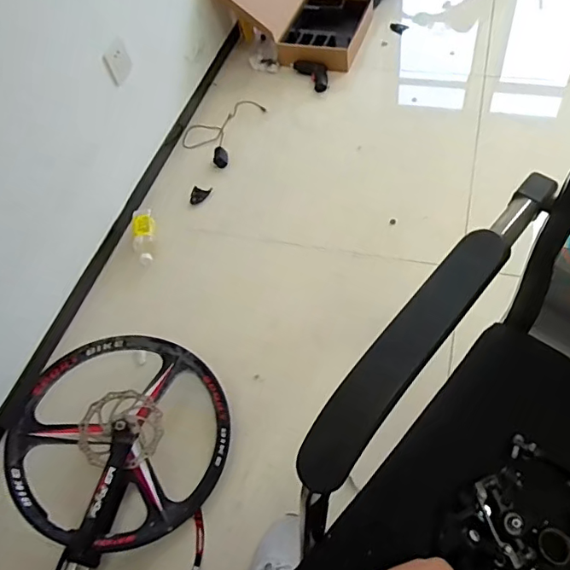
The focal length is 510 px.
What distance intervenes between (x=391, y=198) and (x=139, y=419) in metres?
0.840

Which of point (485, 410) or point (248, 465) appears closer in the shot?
point (485, 410)

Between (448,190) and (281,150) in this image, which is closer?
(448,190)

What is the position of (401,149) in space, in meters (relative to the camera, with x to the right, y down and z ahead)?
(0.347, -0.402, 1.478)

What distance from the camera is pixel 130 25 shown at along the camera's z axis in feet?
4.480

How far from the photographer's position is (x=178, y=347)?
111.0cm

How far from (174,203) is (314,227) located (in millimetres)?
394

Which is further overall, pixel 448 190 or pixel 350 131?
pixel 350 131

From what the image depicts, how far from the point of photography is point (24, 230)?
1.126 metres

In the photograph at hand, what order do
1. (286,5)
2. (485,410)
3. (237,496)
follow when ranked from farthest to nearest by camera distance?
(286,5) > (237,496) > (485,410)

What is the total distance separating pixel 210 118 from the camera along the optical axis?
65.48 inches

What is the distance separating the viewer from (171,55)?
1.591 metres

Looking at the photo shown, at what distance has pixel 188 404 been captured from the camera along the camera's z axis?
1166 millimetres

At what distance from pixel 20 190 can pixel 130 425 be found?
542 mm

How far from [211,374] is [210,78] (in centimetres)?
114.7

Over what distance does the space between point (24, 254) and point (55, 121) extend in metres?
0.307

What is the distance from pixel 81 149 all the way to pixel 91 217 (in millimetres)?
164

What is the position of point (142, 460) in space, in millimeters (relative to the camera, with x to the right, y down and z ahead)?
(-265, 327, 969)

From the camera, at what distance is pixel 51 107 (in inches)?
45.62

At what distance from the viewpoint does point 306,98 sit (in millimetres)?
1667

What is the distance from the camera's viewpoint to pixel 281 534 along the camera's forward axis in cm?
88.6

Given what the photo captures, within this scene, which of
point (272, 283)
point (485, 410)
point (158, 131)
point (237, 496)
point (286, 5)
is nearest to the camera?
point (485, 410)

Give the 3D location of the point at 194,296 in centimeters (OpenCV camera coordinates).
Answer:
(-22.4, 2.8, 129.2)
